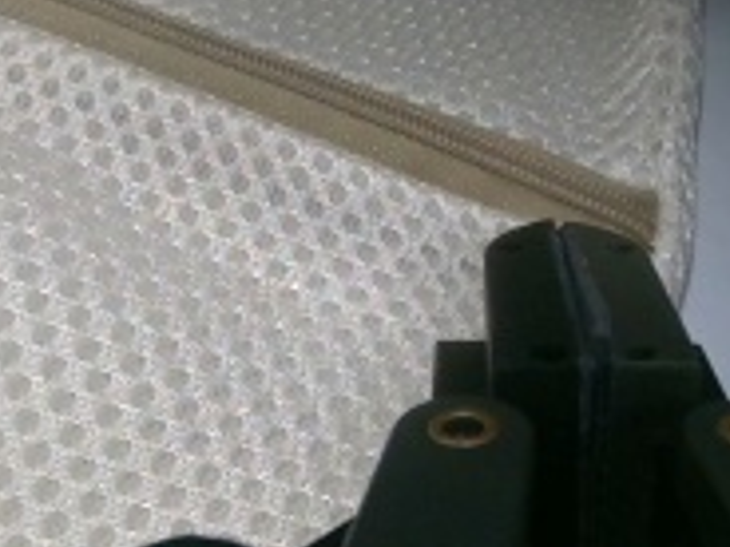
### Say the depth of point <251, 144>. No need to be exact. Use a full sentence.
The estimated depth of point <251, 144> from the camera is 12 centimeters.

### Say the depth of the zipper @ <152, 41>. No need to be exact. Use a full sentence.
The estimated depth of the zipper @ <152, 41> from the camera is 13 centimeters.

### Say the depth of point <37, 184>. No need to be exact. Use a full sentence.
The estimated depth of point <37, 184> from the camera is 12 centimeters.

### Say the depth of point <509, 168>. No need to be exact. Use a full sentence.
The estimated depth of point <509, 168> from the camera is 12 centimeters.

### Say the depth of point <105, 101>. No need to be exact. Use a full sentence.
The estimated depth of point <105, 101> from the camera is 13 centimeters.

